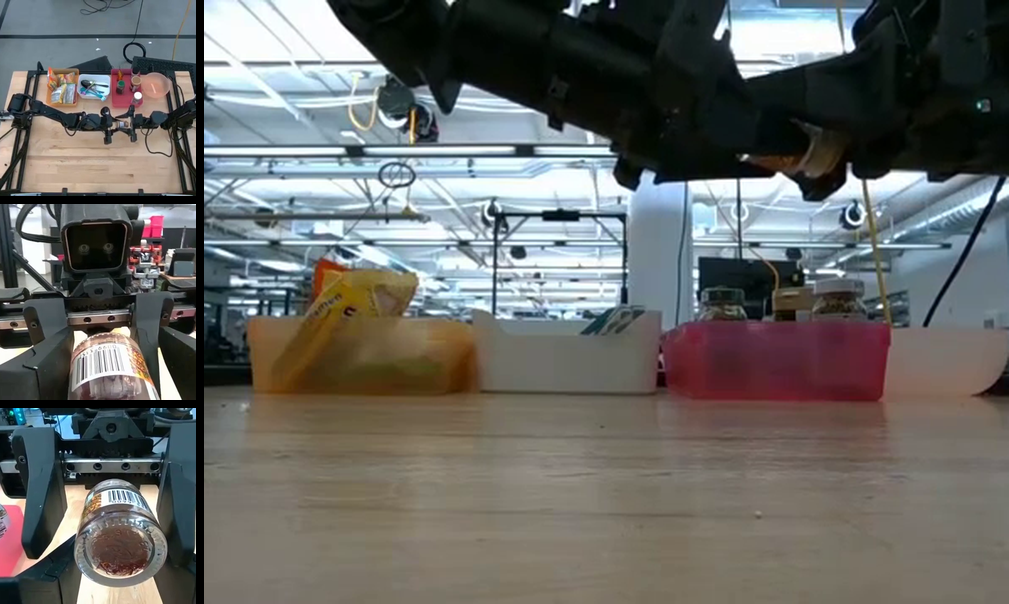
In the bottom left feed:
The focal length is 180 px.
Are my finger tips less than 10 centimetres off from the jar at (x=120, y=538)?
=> yes
